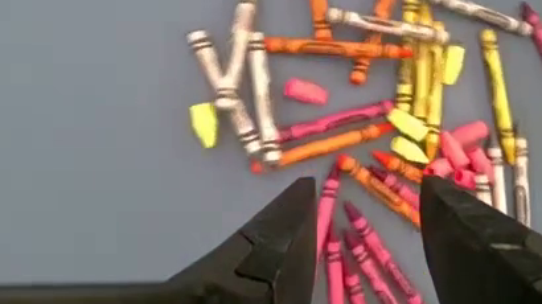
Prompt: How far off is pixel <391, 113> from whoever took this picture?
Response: 26.2 centimeters

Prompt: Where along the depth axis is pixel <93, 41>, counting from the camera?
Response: 25.4 centimeters

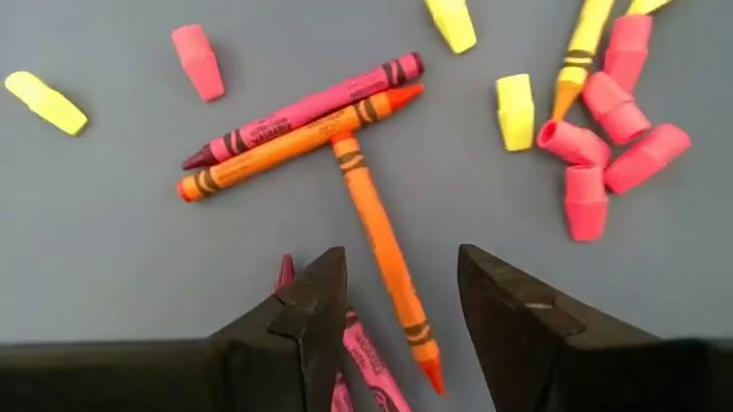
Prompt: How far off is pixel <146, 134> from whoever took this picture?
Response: 14.1 centimeters

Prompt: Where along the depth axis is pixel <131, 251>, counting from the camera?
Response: 13.6 centimeters

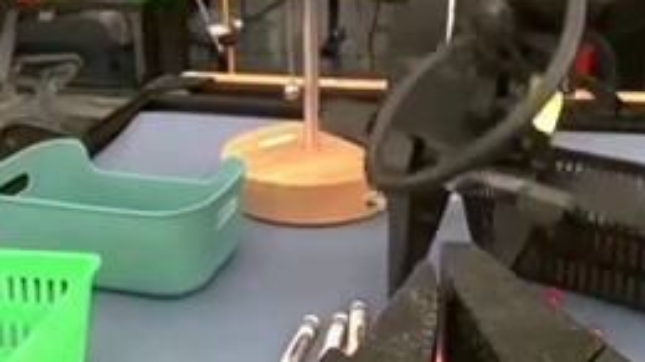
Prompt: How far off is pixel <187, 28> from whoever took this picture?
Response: 269.3 centimeters

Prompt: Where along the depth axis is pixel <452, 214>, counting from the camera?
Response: 56.7 centimeters

